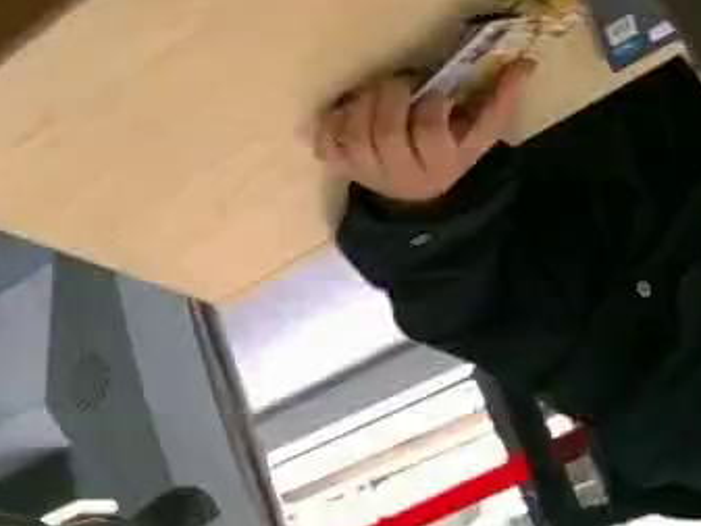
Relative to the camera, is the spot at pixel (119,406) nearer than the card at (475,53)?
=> no
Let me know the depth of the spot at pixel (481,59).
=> 555 mm
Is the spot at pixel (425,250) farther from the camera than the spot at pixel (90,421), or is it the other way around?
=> the spot at pixel (90,421)
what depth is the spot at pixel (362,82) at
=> 556 mm
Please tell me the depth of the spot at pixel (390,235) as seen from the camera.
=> 626 mm
